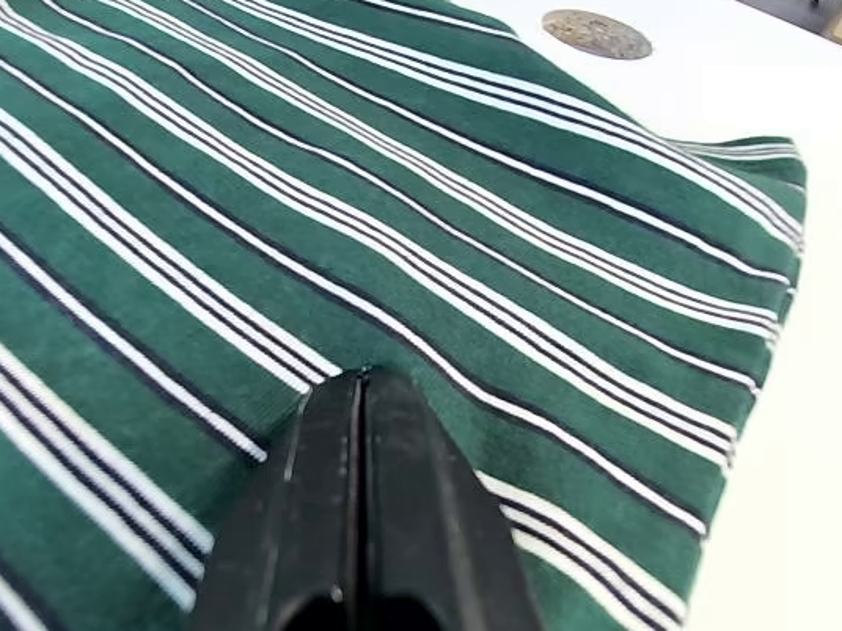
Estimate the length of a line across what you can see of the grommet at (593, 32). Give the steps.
Real span ≈ 6.3 cm
Opposite edges: (542, 16), (651, 52)
Span in the image = √((651 - 542)² + (52 - 16)²) = 115 px
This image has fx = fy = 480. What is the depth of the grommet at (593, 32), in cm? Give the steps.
Distance from the camera = focal length × real span / span in the image = 480 × 6.3 / 115 = 26.3 cm
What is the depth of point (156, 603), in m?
0.082
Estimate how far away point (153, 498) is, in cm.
8.9
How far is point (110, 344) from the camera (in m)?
0.103
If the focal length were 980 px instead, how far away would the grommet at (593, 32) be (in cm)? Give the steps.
Distance from the camera = focal length × real span / span in the image = 980 × 6.3 / 115 = 53.7 cm
